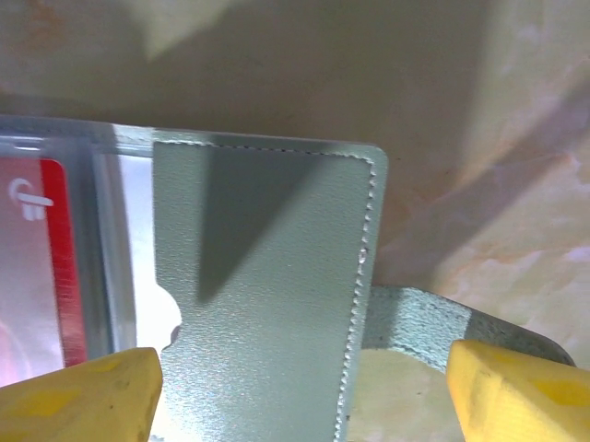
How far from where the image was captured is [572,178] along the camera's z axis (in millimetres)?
115

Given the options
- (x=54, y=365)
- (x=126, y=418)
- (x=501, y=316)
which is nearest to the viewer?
(x=126, y=418)

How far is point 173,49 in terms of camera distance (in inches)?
3.65

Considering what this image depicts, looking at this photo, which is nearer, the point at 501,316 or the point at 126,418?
the point at 126,418

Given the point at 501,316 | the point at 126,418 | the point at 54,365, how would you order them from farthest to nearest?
the point at 501,316 → the point at 54,365 → the point at 126,418

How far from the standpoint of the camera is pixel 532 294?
0.13 m

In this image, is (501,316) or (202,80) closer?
(202,80)

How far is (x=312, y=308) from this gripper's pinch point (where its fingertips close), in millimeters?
14

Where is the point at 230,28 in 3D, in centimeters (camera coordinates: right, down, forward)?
(-1.8, -5.0, 9.3)

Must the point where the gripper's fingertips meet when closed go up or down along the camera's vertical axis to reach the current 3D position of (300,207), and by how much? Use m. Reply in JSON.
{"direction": "up", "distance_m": 0.040}

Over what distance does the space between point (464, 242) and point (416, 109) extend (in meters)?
0.05

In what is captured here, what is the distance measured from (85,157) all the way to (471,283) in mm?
124

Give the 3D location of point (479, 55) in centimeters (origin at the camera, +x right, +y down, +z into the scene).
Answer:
(5.2, -4.7, 10.1)

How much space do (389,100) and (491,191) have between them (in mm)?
45

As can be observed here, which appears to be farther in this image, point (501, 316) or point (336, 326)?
point (501, 316)

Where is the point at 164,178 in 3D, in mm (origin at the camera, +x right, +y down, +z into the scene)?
(-32, -10, 85)

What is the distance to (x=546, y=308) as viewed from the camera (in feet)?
0.42

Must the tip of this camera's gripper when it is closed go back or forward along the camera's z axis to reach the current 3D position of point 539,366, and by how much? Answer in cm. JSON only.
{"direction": "back", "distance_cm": 1.9}

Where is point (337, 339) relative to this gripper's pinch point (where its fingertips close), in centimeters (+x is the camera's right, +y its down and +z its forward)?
(0.9, -0.5, 0.4)

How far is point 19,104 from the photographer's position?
0.09 m

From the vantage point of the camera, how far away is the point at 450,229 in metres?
0.12

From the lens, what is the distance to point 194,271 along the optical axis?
3.56 inches

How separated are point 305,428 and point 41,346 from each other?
0.08m

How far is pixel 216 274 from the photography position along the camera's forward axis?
91mm

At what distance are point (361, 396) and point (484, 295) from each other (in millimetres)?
57

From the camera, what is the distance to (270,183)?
3.36 inches
